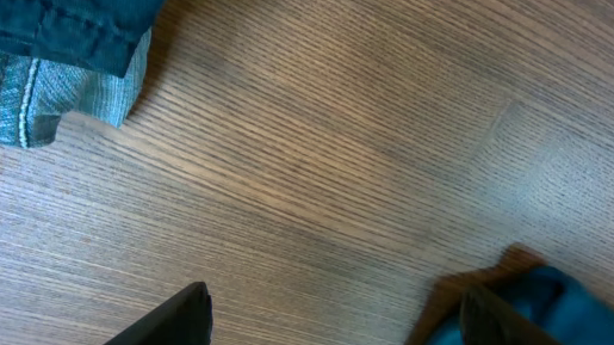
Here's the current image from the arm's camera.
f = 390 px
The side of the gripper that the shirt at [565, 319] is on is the right.
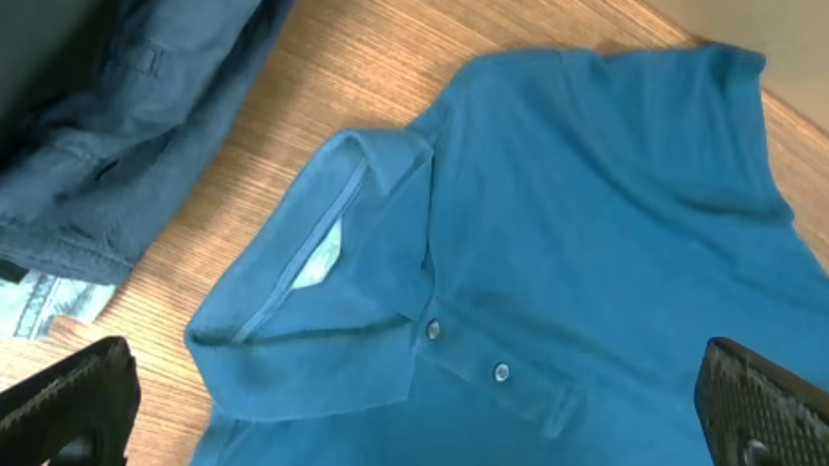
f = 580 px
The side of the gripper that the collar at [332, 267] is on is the left.
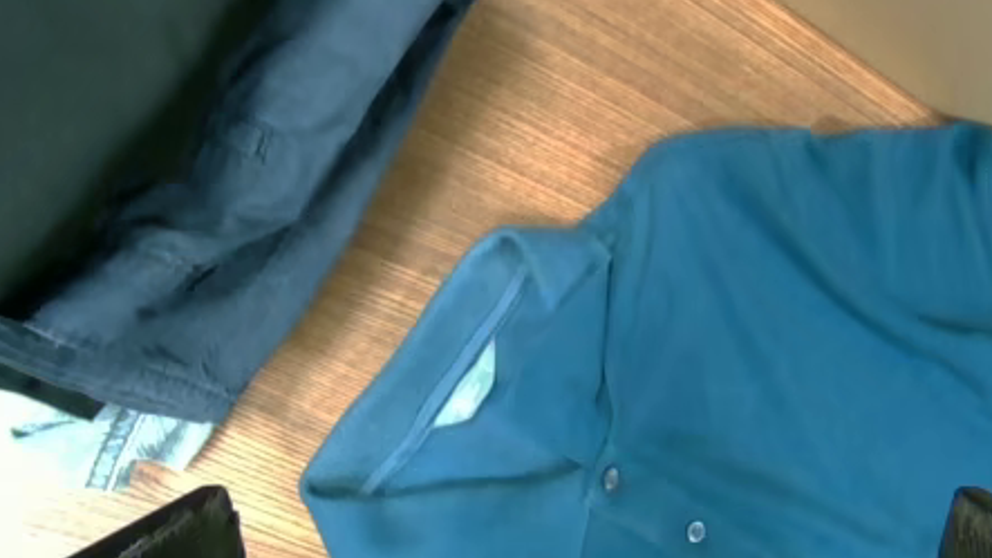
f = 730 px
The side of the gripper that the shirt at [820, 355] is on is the right.
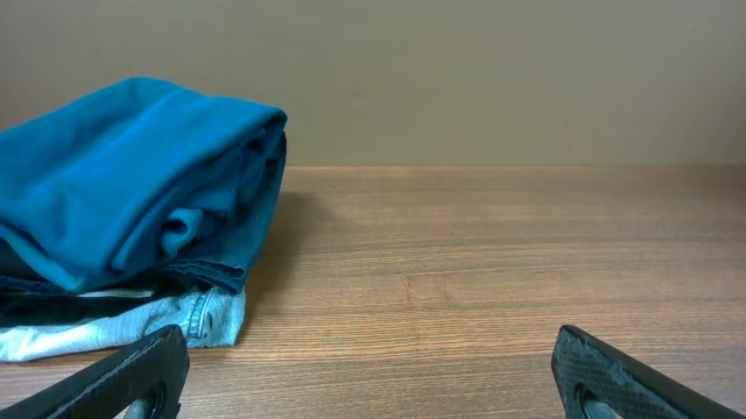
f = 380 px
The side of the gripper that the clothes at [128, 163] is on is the left.
